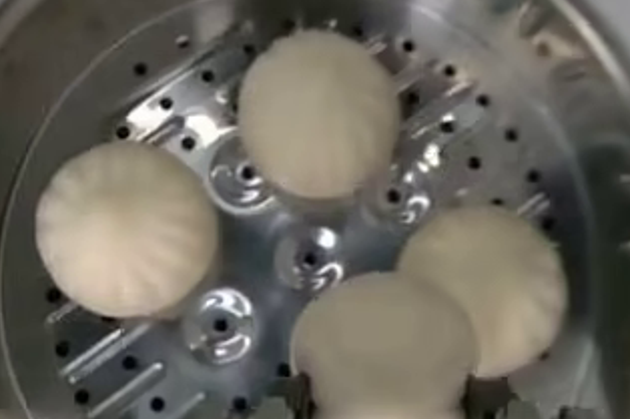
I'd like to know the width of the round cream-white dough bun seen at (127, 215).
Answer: approx. 7.3 cm
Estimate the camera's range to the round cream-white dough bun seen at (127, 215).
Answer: approx. 26.5 cm
